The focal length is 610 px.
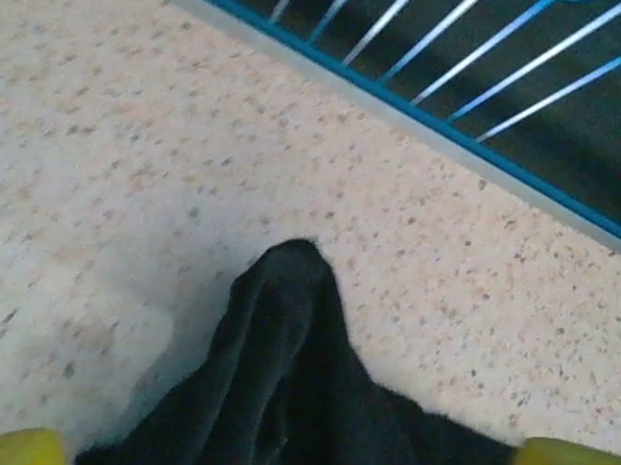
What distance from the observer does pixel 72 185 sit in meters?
0.209

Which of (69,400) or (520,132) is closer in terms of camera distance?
(69,400)

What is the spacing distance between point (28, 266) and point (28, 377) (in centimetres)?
3.7

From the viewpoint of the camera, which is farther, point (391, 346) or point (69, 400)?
point (391, 346)

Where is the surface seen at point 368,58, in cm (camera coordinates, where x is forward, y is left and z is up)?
(26.1, -2.4, 7.4)

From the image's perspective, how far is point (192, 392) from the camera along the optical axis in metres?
0.190

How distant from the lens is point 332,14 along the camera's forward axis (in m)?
0.245

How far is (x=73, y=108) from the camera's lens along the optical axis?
0.701 ft

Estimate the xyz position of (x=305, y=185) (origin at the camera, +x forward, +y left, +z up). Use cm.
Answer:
(24.1, 0.2, 1.8)

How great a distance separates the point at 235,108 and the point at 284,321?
86 millimetres

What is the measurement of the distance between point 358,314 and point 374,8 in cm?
11.9

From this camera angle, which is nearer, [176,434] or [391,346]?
[176,434]

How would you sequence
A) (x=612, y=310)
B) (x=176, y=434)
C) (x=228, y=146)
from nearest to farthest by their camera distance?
1. (x=176, y=434)
2. (x=228, y=146)
3. (x=612, y=310)

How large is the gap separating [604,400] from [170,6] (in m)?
0.252

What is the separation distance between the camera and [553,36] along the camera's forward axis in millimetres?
219

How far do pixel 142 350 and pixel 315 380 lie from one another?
61mm

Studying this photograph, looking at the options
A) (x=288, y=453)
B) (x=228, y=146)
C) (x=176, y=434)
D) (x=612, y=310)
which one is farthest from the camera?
(x=612, y=310)

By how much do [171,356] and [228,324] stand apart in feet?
0.077

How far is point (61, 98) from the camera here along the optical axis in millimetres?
213

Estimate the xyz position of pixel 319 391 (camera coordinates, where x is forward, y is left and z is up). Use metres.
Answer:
(0.208, -0.003, -0.055)

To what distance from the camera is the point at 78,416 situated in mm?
197

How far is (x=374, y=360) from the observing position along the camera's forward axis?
0.239 meters

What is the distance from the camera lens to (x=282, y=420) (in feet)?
0.682
